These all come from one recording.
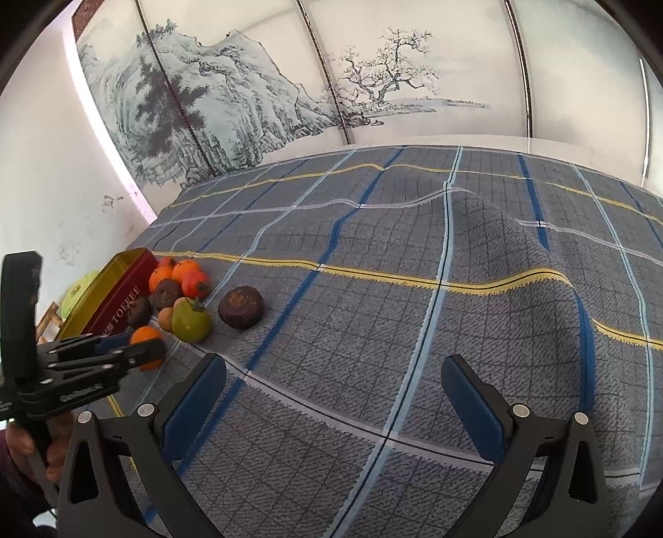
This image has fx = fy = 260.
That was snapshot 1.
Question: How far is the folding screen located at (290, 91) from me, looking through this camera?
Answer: 0.549 metres

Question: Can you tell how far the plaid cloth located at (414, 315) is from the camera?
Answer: 0.160 metres

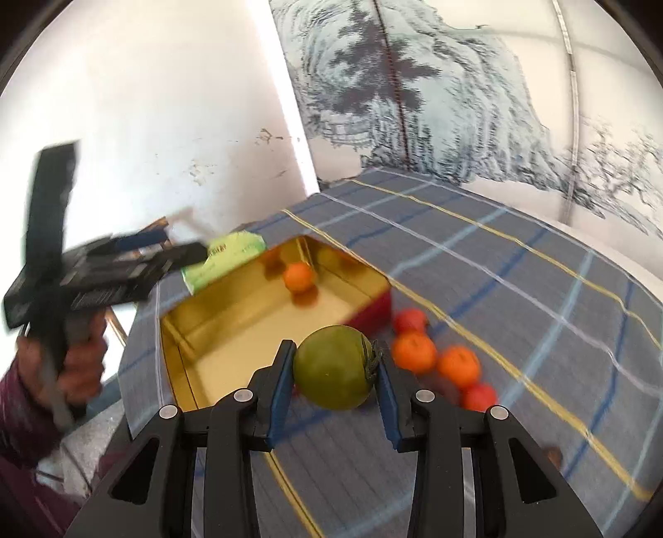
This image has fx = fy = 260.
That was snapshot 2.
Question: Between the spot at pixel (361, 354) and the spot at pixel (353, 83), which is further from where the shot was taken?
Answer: the spot at pixel (353, 83)

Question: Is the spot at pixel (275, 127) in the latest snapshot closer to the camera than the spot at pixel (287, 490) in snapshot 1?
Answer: no

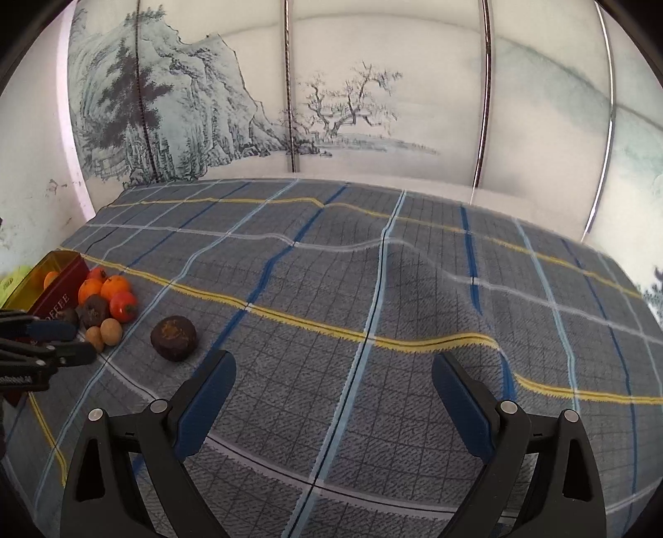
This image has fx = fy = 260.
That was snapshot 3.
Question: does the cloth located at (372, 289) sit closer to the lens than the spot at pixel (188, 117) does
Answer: yes

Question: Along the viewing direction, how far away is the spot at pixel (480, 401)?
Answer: 0.067 metres

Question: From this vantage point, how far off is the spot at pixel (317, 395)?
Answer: 0.148 metres

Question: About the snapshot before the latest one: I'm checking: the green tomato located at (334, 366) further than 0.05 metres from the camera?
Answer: yes

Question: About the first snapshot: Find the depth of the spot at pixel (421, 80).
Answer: 0.439 metres

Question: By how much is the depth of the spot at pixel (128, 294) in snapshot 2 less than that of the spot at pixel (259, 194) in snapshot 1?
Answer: 0.307 metres

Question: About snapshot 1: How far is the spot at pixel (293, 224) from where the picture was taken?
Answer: 0.292 metres

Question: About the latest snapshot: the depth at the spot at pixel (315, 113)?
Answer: 0.547 metres

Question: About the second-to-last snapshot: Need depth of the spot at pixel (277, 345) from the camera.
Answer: 0.275 metres

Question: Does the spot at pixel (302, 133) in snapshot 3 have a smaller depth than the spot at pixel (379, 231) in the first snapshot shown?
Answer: no

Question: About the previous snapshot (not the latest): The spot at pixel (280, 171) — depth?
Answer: 1.068 metres

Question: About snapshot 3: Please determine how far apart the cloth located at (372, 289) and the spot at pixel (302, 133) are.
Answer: 0.550 metres

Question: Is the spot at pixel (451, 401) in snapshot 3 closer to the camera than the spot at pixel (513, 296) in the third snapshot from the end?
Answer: yes

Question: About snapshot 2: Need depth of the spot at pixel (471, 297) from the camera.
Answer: 0.271 metres

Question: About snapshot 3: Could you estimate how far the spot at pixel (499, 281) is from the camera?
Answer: 0.228 metres

